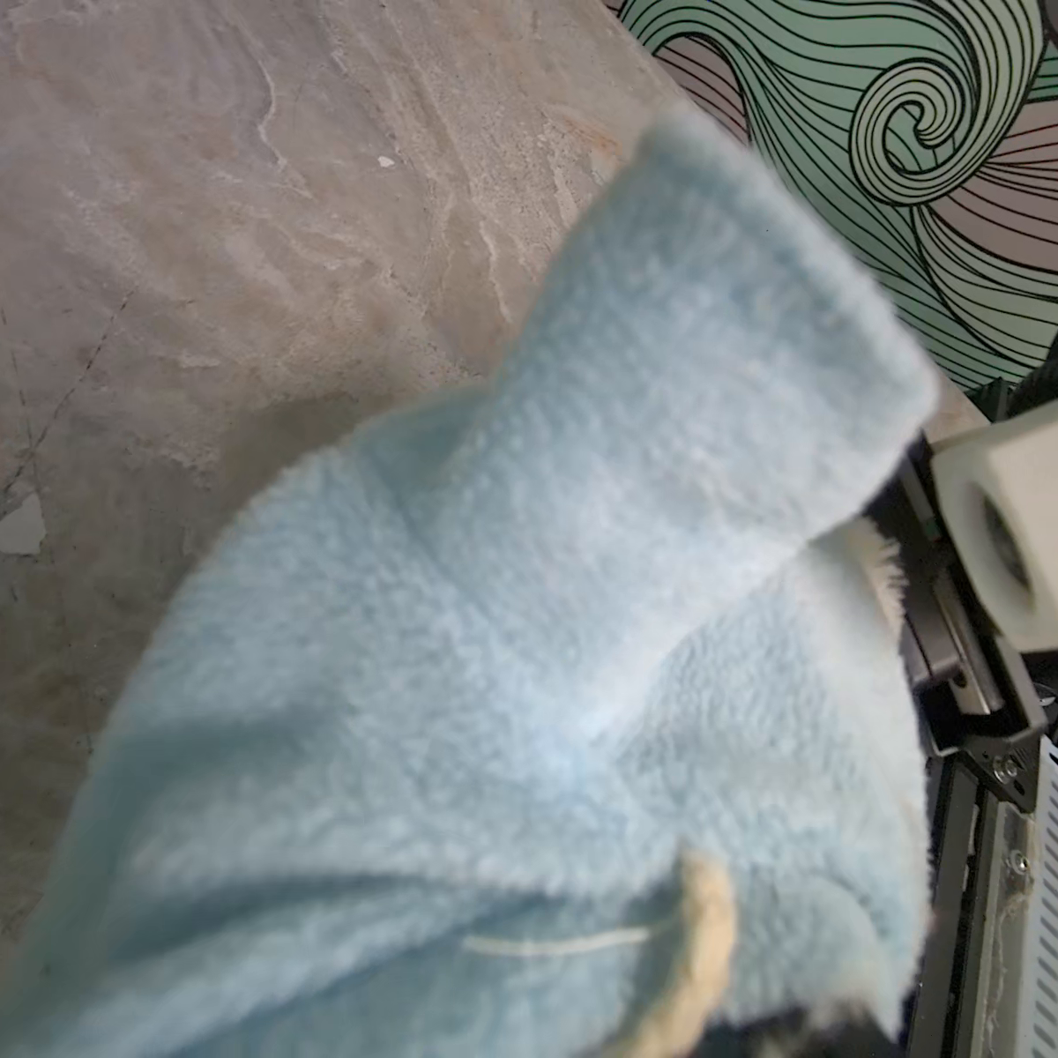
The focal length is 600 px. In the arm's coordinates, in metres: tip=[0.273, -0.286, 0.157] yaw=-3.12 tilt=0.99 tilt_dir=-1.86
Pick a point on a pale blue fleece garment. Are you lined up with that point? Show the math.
Pale blue fleece garment: pixel (518, 659)
Where the gripper would land if it went straight down: (422, 871)
Gap right in the picture ~ -0.027 m (measured in the arm's xy plane; from this camera angle, the point appears right of the landing spot)
Gap up in the picture ~ 0.022 m
Picture right, in the arm's axes = (cos(yaw), sin(yaw)) = (cos(-3.12), sin(-3.12)) = (-1.000, -0.022)
Picture up, in the arm's axes = (-sin(yaw), cos(yaw)) = (0.022, -1.000)
Move = gap right * picture right + gap up * picture up = -0.027 * (-1.000, -0.022) + 0.022 * (0.022, -1.000) = (0.027, -0.021) m
Target = tip + move = (0.273, -0.286) + (0.027, -0.021) = (0.300, -0.307) m
Distance to move = sqrt(0.027**2 + (-0.021)**2) = 0.034 m
Lined up (within 0.02 m)? 0.034 >= 0.02, so no
